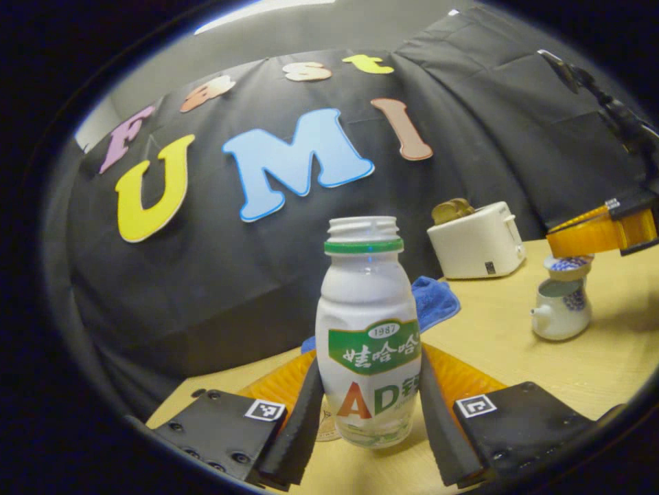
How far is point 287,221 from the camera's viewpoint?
1.709 feet

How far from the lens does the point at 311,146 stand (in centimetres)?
54.6

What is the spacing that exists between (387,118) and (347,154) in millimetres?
240

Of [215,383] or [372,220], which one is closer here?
[372,220]

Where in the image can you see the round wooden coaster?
(327,428)

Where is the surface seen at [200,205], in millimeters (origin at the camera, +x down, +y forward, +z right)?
(-124, 509, -352)

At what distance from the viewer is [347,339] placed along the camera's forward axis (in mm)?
87

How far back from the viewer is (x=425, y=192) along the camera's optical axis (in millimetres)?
576

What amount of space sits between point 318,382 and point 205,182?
609mm

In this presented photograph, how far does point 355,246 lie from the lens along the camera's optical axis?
0.292 ft

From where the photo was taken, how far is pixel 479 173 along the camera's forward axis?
1.953 ft

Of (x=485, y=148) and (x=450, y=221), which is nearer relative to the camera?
(x=450, y=221)

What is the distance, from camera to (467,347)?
239 mm

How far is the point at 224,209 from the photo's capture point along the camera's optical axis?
0.51 m

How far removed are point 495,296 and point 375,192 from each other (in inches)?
16.26

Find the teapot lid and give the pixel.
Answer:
(570, 263)

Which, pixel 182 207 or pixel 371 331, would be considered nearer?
pixel 371 331

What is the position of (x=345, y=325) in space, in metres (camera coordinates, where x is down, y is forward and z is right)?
(0.038, 0.088, 0.006)

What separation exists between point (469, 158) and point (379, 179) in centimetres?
38.4
